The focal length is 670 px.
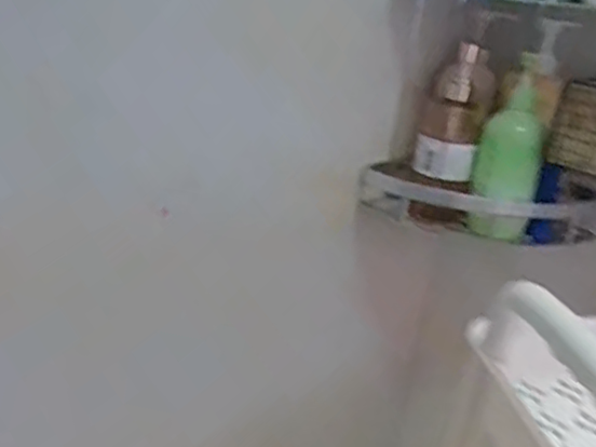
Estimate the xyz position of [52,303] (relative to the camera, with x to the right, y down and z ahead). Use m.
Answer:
(-0.276, 0.090, 0.744)

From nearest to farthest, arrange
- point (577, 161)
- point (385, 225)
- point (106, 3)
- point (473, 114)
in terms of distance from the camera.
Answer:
1. point (106, 3)
2. point (577, 161)
3. point (473, 114)
4. point (385, 225)

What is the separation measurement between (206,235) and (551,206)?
422 mm

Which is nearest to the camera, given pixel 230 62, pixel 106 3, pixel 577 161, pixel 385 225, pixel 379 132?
pixel 106 3

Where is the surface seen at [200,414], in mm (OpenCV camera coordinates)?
(-150, 293, 1026)

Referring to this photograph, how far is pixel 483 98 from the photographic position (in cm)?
81.3

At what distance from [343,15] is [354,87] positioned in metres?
0.105

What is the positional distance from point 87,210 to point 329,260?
44.7cm

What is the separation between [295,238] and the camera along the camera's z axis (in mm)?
968

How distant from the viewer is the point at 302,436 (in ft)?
3.675

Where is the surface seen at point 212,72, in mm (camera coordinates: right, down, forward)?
(-84, -148, 657)

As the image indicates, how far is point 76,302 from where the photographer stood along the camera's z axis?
769mm

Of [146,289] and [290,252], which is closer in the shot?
[146,289]

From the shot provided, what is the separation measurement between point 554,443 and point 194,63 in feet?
1.397

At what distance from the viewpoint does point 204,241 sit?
85.9 centimetres

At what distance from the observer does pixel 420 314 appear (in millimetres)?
1145

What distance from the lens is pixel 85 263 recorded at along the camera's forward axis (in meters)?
0.742

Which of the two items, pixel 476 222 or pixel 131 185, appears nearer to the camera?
pixel 131 185

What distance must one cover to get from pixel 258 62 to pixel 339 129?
206mm

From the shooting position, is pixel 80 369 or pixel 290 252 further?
pixel 290 252

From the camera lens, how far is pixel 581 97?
0.709m

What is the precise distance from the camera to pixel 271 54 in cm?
72.0

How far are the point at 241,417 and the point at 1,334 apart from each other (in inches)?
17.69
